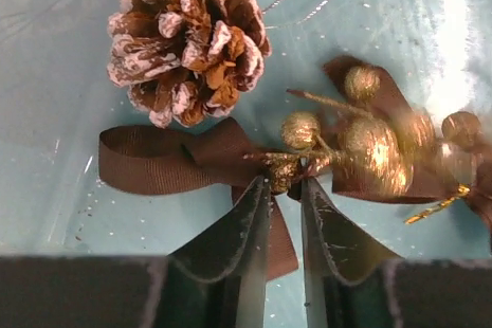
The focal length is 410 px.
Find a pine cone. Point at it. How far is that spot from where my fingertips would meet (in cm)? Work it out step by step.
Where the fingertips would meet: pixel (285, 184), depth ≈ 14.9 cm
Pine cone: pixel (192, 44), depth ≈ 10.4 cm
Ahead = object depth - fingertip depth = 10.4 - 14.9 = -4.5 cm
Right of the fingertips ≈ -2.3 cm
Down from the fingertips ≈ -4.0 cm
Straight-line distance = sqrt(ahead^2 + right^2 + down^2) = sqrt((-4.5)^2 + (-2.3)^2 + (-4.0)^2) = 6.4 cm
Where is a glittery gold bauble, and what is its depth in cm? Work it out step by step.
Pixel: (299, 126)
Edges: (281, 130), (320, 130)
Size in the image = 320 - 281 = 39 px
Actual size ≈ 1.3 cm
Distance from the camera = focal length * actual size / size in the image = 410 * 1.3 / 39 = 13.7 cm
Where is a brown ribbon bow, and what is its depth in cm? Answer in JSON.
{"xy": [144, 159], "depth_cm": 14.1}
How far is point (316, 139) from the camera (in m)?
0.15
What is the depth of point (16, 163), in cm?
14.8
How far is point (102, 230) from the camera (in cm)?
16.3
